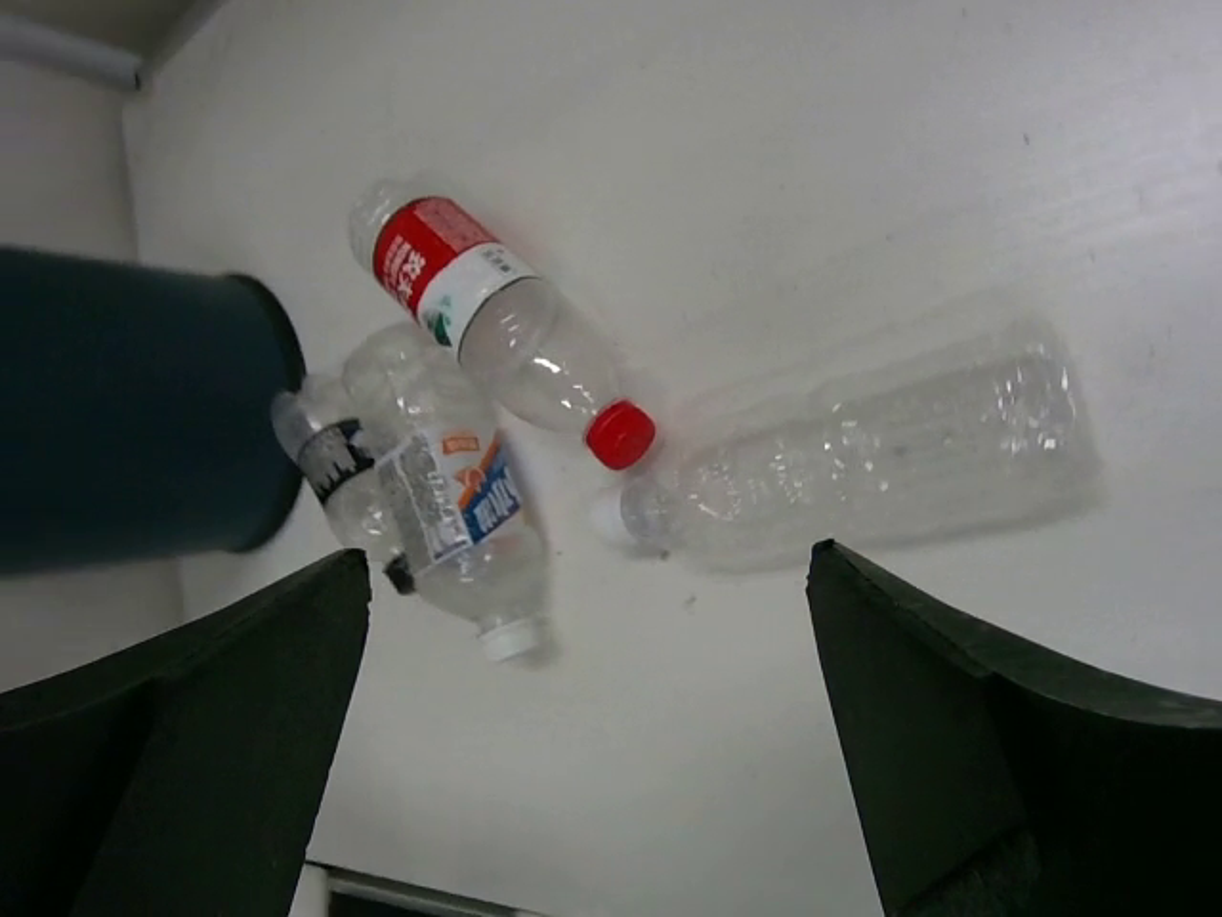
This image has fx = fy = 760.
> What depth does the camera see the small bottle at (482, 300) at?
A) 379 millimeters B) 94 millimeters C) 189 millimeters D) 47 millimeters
A) 379 millimeters
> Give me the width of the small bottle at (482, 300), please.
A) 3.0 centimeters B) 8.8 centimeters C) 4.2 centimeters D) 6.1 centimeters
D) 6.1 centimeters
